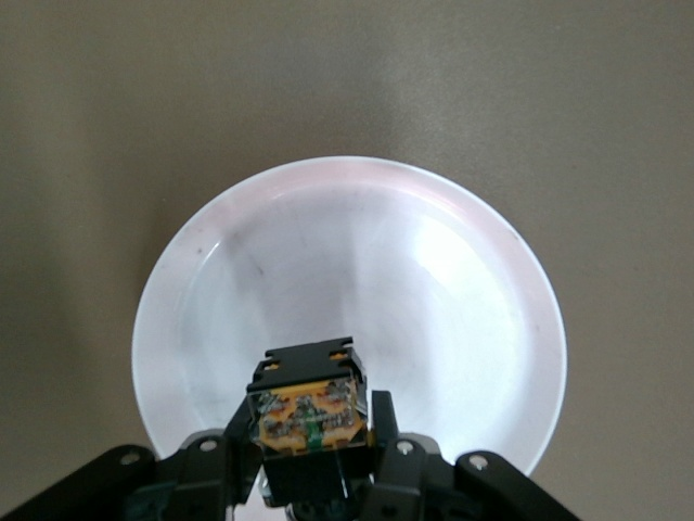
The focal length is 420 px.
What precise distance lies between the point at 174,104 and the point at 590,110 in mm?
175

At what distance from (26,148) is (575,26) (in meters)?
0.235

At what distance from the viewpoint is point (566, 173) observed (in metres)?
0.179

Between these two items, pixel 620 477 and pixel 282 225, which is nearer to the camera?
pixel 282 225

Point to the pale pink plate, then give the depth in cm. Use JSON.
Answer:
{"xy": [434, 283], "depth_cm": 18.3}

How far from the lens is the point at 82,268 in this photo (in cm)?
18.9

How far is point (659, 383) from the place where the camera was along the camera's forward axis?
0.648ft

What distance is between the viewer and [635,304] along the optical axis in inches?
7.48

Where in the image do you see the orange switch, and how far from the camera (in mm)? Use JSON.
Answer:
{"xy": [307, 408], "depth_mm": 131}

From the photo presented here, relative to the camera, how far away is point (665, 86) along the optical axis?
172mm

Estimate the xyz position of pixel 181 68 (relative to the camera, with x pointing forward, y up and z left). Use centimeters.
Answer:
(17.3, 8.0, 7.0)

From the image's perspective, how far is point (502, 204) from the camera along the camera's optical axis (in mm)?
182

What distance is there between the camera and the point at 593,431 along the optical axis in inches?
7.97

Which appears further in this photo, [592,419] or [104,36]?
[592,419]

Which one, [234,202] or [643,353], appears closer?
[234,202]

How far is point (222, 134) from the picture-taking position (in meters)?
0.177

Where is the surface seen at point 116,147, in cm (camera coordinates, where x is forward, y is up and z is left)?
(17.9, 4.9, 10.0)

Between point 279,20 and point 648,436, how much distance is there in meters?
0.255

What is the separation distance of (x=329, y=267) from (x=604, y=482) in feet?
0.576
